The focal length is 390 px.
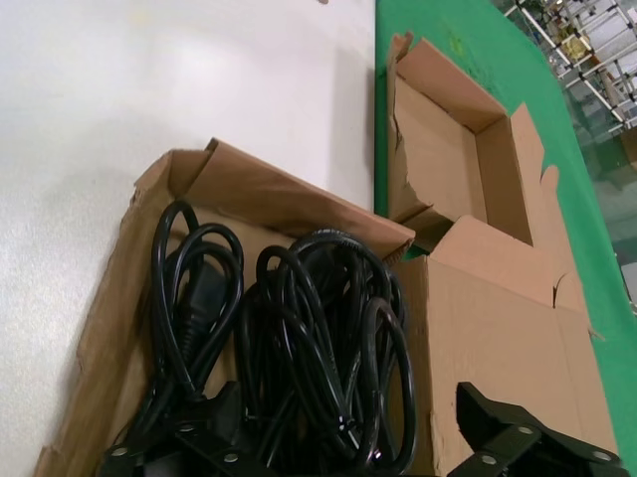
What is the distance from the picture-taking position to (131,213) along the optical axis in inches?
8.64

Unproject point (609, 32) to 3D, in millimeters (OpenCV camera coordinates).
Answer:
(3055, -2209, 4080)

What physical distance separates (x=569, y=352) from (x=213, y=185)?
366mm

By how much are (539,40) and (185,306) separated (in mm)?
5039

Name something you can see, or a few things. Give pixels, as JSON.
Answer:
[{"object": "cords", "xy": [318, 339]}]

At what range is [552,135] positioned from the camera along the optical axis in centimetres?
77.8

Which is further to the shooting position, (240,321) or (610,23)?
(610,23)

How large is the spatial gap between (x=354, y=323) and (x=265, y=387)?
0.065 metres

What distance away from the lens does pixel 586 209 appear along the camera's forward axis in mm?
732

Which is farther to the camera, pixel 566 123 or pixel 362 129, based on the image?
pixel 566 123

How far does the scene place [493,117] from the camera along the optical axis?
539mm

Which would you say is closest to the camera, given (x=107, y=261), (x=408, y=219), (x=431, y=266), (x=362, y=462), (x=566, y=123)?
(x=362, y=462)

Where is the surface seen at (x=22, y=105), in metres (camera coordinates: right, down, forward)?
(-0.183, -0.083, 0.236)

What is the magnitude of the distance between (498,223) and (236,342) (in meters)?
0.380

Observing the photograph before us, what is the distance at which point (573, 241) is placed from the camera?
0.640 metres

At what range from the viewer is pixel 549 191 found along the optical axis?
65.6 centimetres

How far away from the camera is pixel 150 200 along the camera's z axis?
0.763ft

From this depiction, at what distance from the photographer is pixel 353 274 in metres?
0.260
